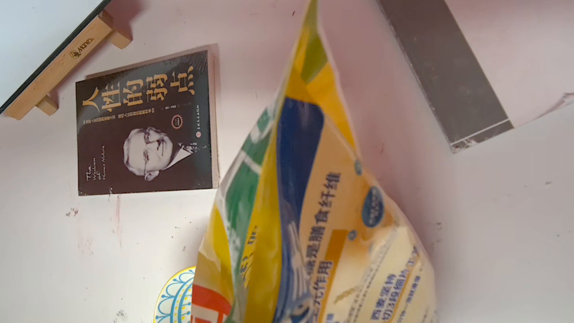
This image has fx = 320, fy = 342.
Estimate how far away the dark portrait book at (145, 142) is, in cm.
36.8
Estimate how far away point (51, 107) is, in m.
0.467
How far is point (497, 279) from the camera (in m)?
0.265
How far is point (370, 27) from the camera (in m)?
0.307
